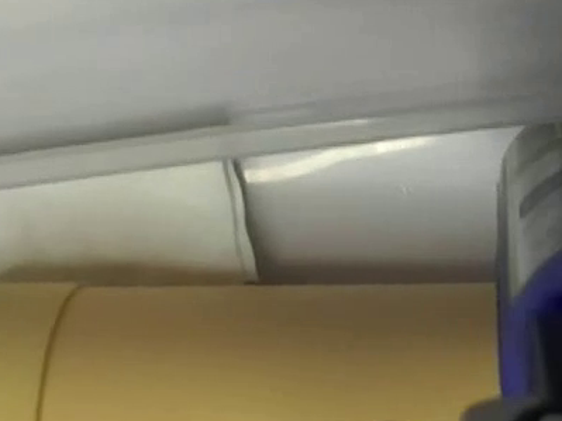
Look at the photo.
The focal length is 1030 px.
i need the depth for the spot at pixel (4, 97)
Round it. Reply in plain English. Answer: Seen from the camera, the spot at pixel (4, 97) lies at a depth of 37 centimeters.
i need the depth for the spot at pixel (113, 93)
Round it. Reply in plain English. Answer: Seen from the camera, the spot at pixel (113, 93) lies at a depth of 37 centimeters.
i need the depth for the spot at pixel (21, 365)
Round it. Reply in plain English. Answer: Seen from the camera, the spot at pixel (21, 365) lies at a depth of 31 centimeters.
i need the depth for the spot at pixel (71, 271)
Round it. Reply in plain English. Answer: Seen from the camera, the spot at pixel (71, 271) lies at a depth of 38 centimeters.
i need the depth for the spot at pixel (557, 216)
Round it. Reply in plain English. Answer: Seen from the camera, the spot at pixel (557, 216) lies at a depth of 19 centimeters.
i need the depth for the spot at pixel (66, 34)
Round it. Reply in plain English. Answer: Seen from the camera, the spot at pixel (66, 34) lies at a depth of 36 centimeters.
